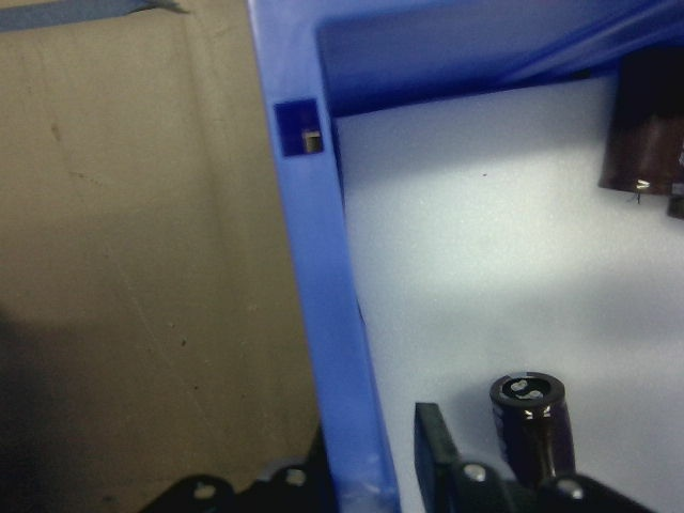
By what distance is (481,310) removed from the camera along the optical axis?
0.24m

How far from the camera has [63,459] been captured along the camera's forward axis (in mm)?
256

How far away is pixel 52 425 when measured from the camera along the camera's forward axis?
0.25m

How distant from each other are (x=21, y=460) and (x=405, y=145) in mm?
253

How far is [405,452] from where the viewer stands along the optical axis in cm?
25.4

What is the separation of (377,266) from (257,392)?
8.9 cm

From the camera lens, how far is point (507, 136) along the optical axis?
0.23 m

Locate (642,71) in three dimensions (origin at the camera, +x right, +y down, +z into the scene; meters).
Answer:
(0.119, -0.074, 0.197)

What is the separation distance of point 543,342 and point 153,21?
9.24 inches

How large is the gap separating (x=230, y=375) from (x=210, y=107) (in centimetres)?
13.0

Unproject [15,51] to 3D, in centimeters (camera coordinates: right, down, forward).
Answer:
(-14.6, -9.0, 21.6)

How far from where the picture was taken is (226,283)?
0.784ft

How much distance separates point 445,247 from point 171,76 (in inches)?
5.78

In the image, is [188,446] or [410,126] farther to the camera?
[188,446]

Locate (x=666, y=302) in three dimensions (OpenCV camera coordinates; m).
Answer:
(0.157, 0.023, 0.242)

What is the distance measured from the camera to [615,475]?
0.853ft

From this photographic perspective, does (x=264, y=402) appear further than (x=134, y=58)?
Yes

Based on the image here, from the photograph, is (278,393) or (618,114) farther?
(278,393)

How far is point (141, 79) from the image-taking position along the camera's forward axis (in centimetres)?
22.0

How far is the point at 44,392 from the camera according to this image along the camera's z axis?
9.80 inches
